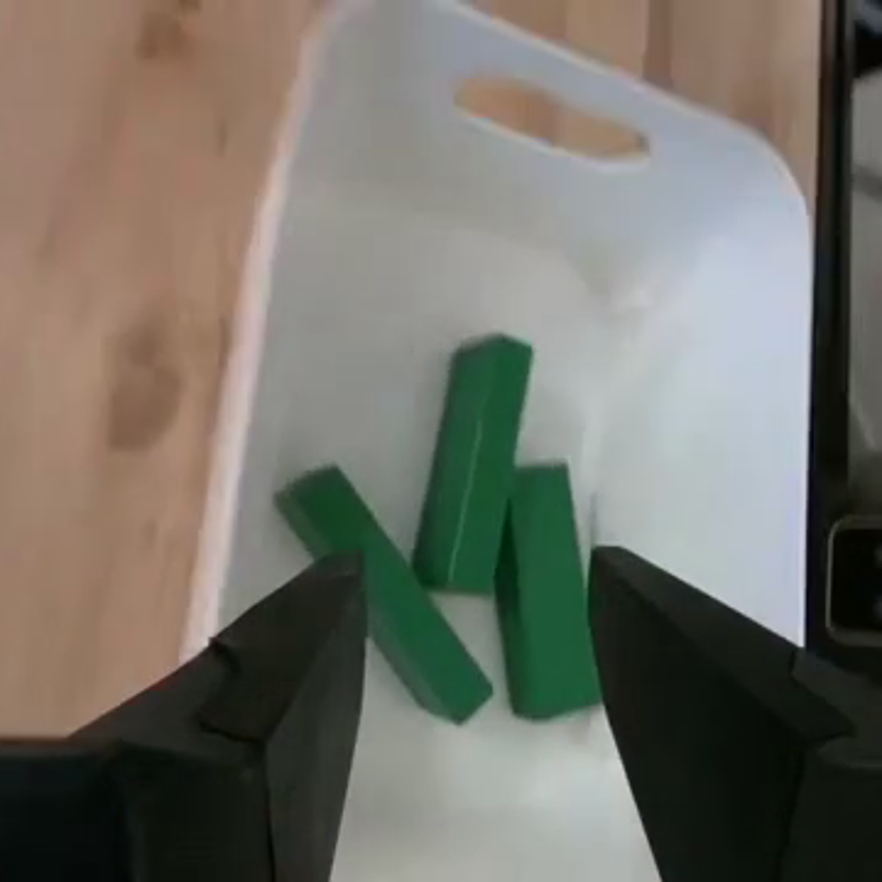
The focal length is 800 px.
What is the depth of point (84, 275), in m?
0.210
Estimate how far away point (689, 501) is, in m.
0.230
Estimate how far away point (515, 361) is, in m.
0.230
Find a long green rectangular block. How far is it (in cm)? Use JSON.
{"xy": [542, 591], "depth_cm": 23.2}
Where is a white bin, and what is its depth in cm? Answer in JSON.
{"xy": [454, 233], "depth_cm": 25.4}
